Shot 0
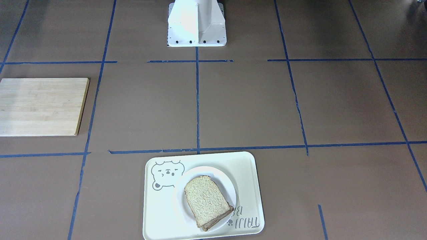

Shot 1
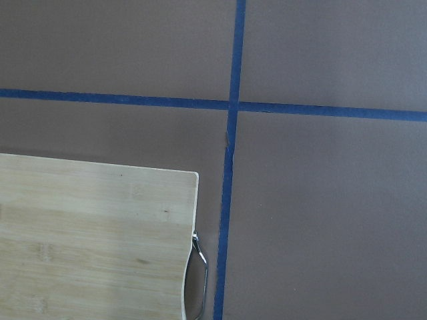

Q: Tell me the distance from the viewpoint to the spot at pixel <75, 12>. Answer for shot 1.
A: About 34.8 centimeters.
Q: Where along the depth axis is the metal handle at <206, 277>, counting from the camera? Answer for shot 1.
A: About 33.4 centimeters.
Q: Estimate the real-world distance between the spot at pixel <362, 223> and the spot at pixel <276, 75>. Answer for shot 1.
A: About 18.1 centimeters.
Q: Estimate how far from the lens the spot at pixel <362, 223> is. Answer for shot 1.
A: About 32.4 centimeters.
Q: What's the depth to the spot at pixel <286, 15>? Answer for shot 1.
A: About 33.0 centimeters.
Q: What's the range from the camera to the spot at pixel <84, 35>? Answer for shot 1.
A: About 34.7 centimeters.
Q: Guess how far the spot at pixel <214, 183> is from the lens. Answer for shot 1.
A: About 33.5 centimeters.
